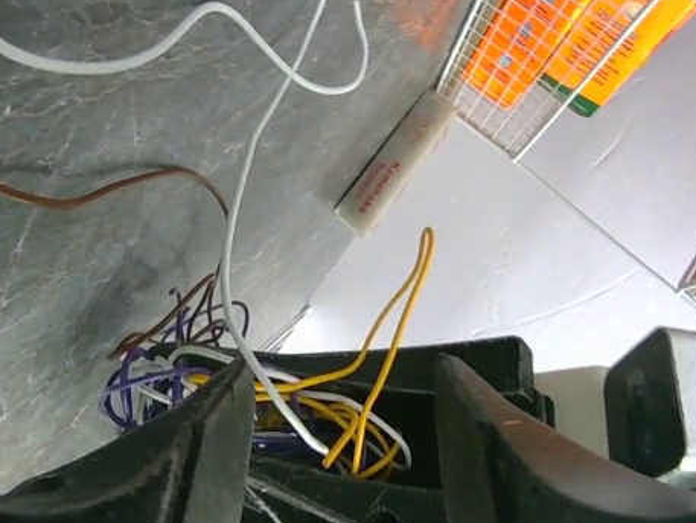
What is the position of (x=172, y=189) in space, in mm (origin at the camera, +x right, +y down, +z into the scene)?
(-50, -21, 173)

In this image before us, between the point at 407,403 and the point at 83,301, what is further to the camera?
the point at 407,403

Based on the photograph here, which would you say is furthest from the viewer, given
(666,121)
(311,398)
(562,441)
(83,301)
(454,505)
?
(666,121)

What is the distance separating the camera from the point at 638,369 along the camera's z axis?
17.8cm

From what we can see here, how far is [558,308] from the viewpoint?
685 millimetres

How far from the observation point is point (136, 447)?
8.7 cm

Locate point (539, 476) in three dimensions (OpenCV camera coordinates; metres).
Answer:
(0.024, 0.027, 0.073)

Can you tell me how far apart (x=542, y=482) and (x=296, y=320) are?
0.704m

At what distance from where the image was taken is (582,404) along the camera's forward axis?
0.196 m

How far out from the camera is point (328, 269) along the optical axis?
2.215 ft

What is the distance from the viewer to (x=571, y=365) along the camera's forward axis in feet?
2.272

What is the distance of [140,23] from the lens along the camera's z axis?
4.40 inches

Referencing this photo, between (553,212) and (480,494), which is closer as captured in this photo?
(480,494)

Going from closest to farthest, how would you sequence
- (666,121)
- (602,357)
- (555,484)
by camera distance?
1. (555,484)
2. (666,121)
3. (602,357)

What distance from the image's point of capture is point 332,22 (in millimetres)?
193

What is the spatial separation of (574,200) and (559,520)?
0.650 metres

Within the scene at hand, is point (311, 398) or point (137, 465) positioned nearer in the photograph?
point (137, 465)

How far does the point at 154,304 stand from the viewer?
228 millimetres

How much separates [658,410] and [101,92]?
0.527 feet

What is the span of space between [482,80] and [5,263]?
0.359 metres

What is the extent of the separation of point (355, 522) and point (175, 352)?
7.4cm

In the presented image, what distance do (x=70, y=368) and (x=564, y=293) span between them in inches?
23.29

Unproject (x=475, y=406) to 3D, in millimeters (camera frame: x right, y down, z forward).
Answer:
(23, 26, 105)
